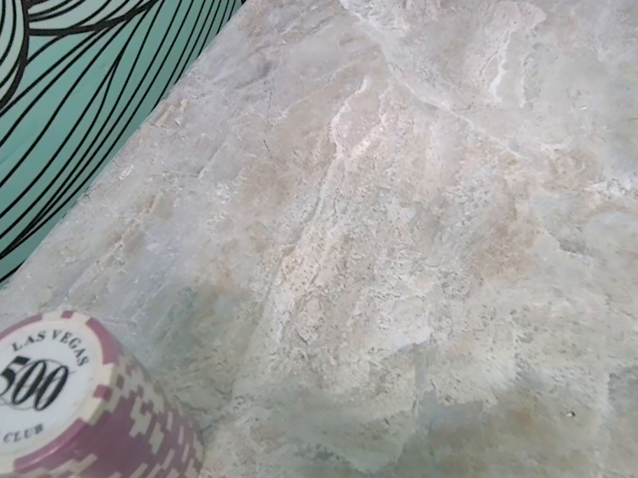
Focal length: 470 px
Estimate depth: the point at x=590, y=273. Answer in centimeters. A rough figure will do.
Roughly 19 cm.
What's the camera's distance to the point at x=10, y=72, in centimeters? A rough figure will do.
Maybe 29 cm.
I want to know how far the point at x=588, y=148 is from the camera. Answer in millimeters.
Looks like 234 mm.
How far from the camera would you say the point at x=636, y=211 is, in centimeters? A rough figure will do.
20 cm or so.
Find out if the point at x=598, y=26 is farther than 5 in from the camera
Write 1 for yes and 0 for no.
1
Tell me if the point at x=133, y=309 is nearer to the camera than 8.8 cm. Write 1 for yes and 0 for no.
0
